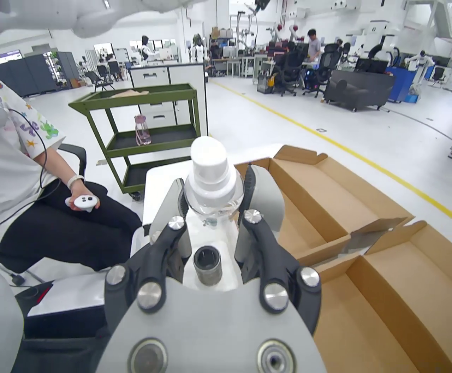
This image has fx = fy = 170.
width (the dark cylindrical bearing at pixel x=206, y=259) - 4.6 centimeters.
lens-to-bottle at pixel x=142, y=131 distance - 120.4 centimeters.
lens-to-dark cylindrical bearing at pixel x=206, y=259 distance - 32.6 centimeters.
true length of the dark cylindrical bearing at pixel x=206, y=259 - 7.6 centimeters.
